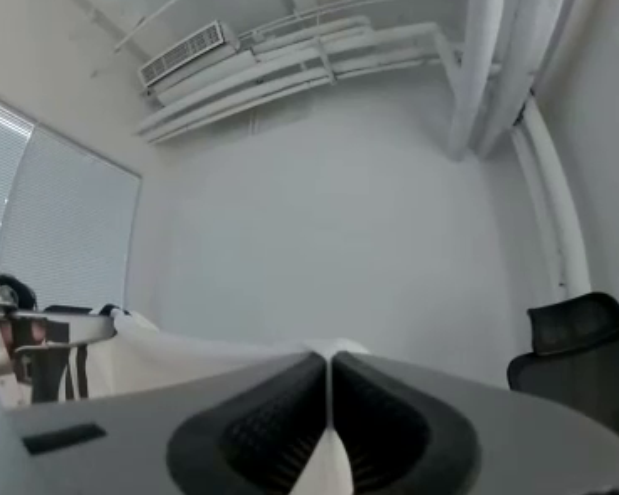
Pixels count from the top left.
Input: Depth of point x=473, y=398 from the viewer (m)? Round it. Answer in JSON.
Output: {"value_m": 0.06}
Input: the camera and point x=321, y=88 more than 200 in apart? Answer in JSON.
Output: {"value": false}
